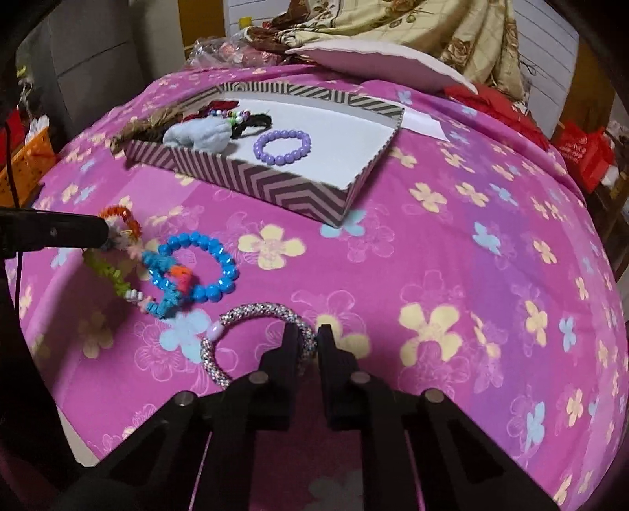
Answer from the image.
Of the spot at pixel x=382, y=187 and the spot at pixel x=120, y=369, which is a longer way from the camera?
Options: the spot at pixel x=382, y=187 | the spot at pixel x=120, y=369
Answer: the spot at pixel x=382, y=187
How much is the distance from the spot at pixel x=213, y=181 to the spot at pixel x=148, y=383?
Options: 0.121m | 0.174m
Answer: 0.174m
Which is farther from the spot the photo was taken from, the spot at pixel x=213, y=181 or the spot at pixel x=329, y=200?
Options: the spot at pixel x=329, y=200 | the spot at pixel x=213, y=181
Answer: the spot at pixel x=213, y=181
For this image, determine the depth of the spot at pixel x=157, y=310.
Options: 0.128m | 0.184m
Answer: 0.128m
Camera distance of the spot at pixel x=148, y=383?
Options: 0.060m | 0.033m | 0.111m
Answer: 0.111m
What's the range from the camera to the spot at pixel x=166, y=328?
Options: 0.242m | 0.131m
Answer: 0.131m
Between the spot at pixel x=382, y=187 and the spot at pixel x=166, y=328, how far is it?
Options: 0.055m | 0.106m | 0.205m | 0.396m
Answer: 0.205m
